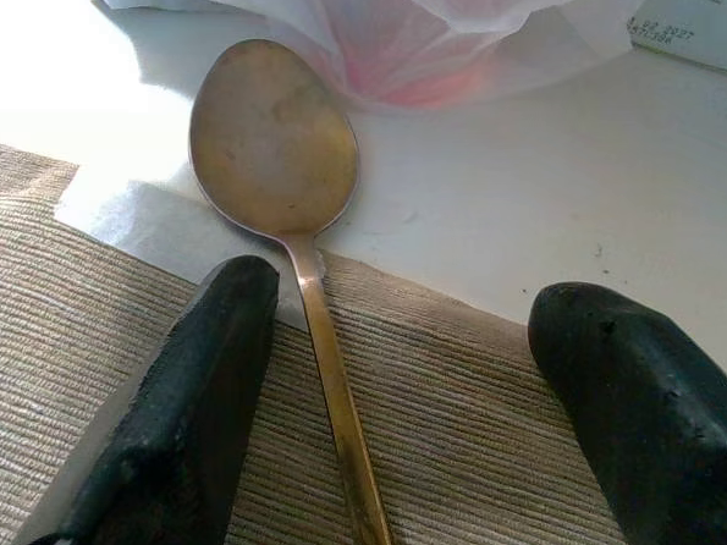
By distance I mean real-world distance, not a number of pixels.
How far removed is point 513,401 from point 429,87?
0.281 ft

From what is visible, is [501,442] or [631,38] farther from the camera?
[631,38]

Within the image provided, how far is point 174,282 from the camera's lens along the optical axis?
0.107m

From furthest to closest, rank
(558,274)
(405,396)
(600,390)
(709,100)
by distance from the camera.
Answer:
(709,100) > (558,274) > (405,396) > (600,390)

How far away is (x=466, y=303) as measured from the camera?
11.3 centimetres

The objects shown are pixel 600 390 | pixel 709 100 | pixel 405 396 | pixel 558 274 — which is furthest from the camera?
pixel 709 100

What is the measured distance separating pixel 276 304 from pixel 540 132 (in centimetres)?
9.8

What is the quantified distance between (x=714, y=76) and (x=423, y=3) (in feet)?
0.452

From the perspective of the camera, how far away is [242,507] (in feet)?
0.281

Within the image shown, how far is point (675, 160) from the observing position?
0.150 m

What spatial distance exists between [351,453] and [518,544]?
3.3 centimetres

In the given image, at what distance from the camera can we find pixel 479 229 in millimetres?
126

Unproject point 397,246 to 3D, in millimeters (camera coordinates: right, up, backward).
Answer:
(8, 6, -119)

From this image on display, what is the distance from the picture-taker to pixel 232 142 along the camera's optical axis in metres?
0.124

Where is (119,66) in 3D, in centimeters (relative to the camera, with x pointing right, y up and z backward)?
(-7.2, 6.1, -14.3)

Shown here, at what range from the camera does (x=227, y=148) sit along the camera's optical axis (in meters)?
0.124

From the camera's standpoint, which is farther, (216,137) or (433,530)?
(216,137)

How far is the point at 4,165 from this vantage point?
11.9cm

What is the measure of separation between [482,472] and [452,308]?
0.115 feet

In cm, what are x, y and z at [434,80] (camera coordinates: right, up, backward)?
(1.9, 5.2, -13.3)

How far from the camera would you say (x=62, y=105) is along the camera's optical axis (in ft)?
0.434

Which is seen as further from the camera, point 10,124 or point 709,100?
point 709,100

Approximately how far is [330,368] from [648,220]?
0.324 feet
